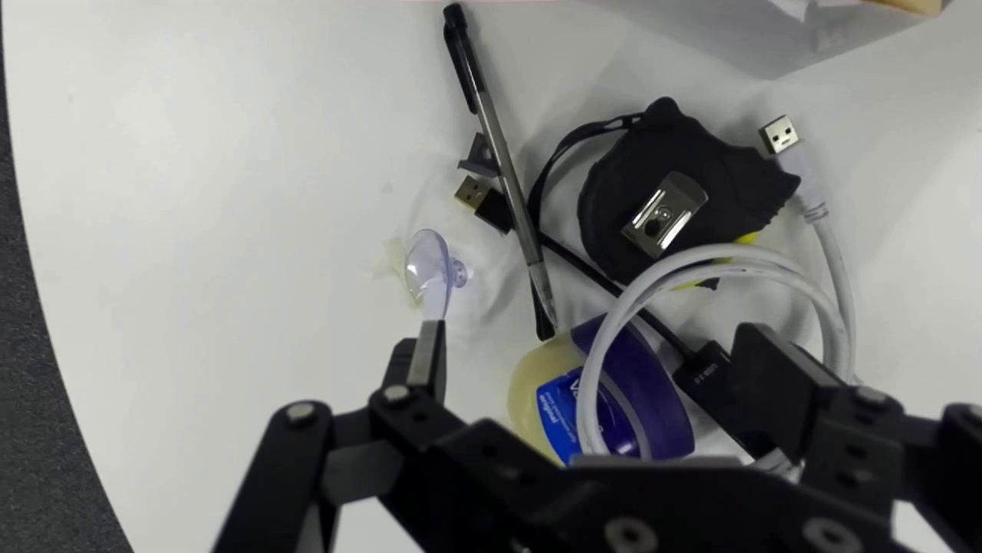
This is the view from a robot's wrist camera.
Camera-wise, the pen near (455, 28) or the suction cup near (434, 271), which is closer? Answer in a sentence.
In this photo, of the pen near (455, 28) and the suction cup near (434, 271), the one closer to the camera is the pen.
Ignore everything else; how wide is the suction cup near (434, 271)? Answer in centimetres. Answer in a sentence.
The breadth of the suction cup near (434, 271) is about 2.8 cm.
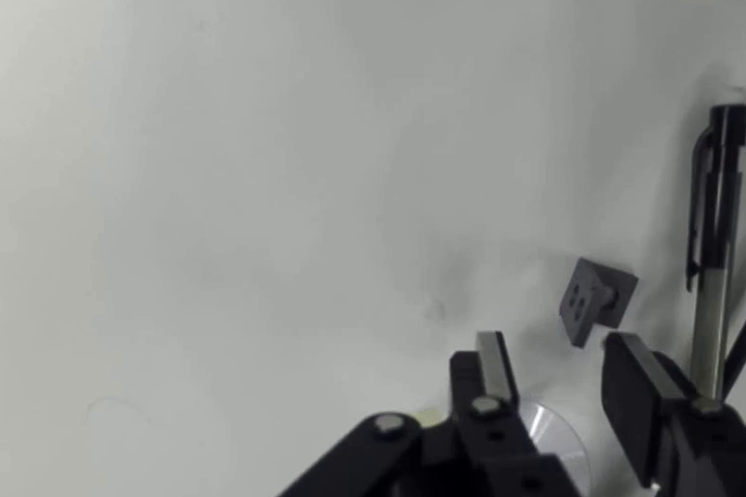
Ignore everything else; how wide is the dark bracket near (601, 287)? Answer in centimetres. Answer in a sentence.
The breadth of the dark bracket near (601, 287) is about 1.6 cm.
